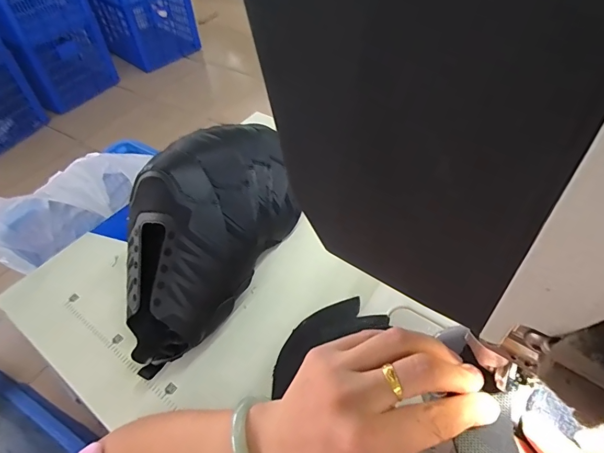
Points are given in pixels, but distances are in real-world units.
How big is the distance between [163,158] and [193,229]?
0.089 meters

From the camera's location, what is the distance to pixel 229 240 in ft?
1.388

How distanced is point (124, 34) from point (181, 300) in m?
2.604

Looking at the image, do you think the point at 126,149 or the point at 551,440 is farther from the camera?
the point at 126,149

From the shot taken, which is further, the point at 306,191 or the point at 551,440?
the point at 551,440

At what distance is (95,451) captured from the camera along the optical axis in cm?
30.9

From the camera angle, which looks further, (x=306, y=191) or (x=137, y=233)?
(x=137, y=233)

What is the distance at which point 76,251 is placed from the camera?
0.558 meters

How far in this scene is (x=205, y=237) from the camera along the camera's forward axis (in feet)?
1.359

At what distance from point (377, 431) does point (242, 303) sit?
33.0cm

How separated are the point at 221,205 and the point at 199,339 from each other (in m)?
0.146

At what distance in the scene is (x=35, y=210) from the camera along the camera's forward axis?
2.911 feet

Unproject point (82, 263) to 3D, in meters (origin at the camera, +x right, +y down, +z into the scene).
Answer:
(-0.304, 0.052, 0.542)

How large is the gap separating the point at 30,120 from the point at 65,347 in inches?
85.28

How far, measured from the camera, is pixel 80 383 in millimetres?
443

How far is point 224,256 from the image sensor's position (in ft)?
1.378

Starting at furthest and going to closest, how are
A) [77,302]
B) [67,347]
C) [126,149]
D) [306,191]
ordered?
1. [126,149]
2. [77,302]
3. [67,347]
4. [306,191]

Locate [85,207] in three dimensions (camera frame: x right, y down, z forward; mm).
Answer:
(-539, -46, 974)

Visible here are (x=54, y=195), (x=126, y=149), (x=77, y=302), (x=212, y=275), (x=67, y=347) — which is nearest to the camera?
(x=212, y=275)

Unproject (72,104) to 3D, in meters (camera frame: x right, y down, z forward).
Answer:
(-1.332, -0.708, 2.274)

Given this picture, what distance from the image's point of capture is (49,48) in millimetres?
1953

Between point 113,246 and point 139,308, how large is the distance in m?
0.176

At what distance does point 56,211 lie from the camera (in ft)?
3.061
